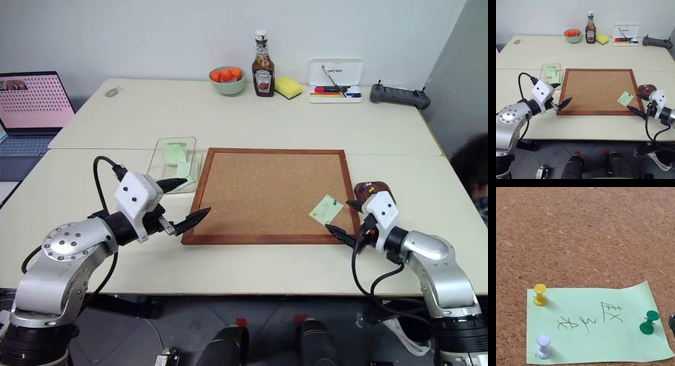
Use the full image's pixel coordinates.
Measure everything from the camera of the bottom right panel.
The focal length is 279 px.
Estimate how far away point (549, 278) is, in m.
0.178
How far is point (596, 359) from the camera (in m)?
0.141
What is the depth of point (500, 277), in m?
0.176
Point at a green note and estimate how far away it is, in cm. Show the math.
Position in the image: (597, 330)
Edges: (526, 330), (660, 320)
Size in the image = sqrt((660 - 526)**2 + (330 - 320)**2) = 134 px
Real size ~ 7.7 cm
Distance from the camera = focal length * real size / size in the image = 279 * 7.7 / 134 = 16.0 cm
